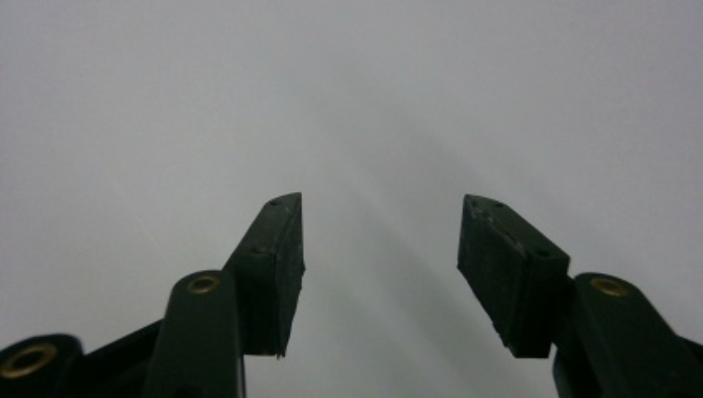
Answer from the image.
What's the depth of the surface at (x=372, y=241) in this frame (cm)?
Its depth is about 19 cm.

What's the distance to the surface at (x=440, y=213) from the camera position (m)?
Around 0.19 m.

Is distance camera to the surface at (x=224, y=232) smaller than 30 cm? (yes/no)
yes

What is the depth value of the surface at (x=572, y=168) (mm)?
I'd estimate 198 mm.

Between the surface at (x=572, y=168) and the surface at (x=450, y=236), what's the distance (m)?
It comes to 0.08 m.

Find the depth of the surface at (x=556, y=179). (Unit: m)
The camera is 0.20 m from the surface at (x=556, y=179).

